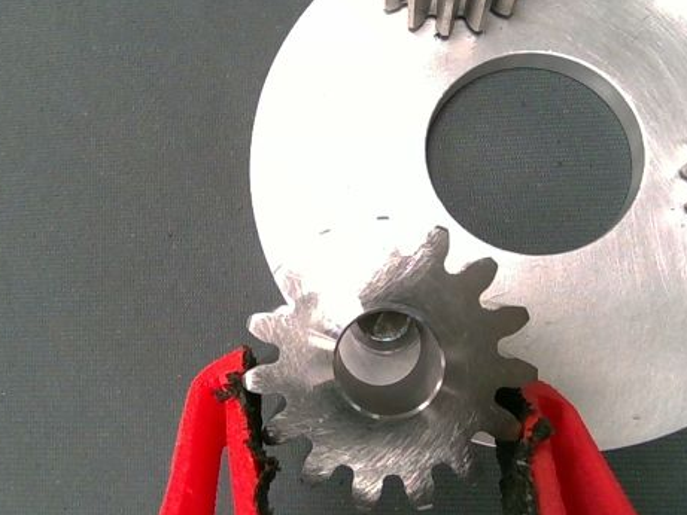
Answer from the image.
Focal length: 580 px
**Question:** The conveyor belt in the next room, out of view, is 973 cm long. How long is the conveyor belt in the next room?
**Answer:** 973 cm

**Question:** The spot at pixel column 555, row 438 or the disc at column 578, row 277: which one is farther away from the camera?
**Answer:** The disc at column 578, row 277.

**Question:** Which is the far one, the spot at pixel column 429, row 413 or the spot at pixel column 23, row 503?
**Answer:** The spot at pixel column 23, row 503.

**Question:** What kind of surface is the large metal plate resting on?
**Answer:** A dark grey, finely textured surface

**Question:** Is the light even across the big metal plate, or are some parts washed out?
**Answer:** It's uneven, with the left part of the plate washed out to bright white.

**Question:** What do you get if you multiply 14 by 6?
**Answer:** 84

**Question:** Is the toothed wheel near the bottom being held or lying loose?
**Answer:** It's being held between two red gripper fingers.

